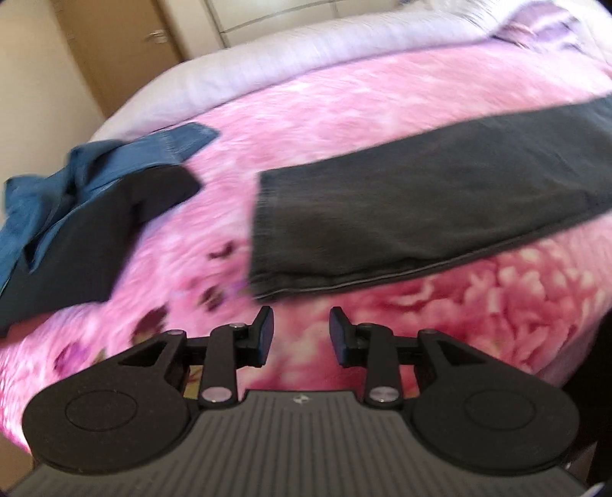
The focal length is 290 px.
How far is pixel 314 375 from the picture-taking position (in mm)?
158

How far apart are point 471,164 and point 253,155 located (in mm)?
313

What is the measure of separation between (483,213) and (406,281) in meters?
0.095

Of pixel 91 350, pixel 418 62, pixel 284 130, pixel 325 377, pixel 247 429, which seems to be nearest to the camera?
pixel 247 429

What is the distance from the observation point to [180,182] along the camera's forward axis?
1.268 feet

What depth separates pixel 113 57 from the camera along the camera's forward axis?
1.222m

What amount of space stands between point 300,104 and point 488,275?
499 mm

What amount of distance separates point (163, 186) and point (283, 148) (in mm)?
187

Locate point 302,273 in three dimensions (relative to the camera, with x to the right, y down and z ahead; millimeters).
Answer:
(-1, 18, 205)

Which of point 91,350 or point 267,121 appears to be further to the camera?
point 267,121

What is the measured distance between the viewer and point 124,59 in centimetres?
126.5

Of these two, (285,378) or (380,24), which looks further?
(380,24)

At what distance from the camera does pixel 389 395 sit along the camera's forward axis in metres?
0.060

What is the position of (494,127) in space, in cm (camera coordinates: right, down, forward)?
(23.7, -15.0, 27.1)

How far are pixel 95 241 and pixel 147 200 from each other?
96 mm

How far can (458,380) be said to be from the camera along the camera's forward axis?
0.198 feet

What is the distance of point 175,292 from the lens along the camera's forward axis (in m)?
0.265

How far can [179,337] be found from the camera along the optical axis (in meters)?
0.089

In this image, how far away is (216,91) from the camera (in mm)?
640

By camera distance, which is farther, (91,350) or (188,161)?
(188,161)

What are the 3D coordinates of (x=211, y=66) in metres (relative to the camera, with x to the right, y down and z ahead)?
(-0.263, -0.518, 0.657)

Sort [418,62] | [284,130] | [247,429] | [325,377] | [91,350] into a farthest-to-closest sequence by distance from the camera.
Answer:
[418,62] → [284,130] → [91,350] → [325,377] → [247,429]

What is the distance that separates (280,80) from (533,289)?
2.418ft
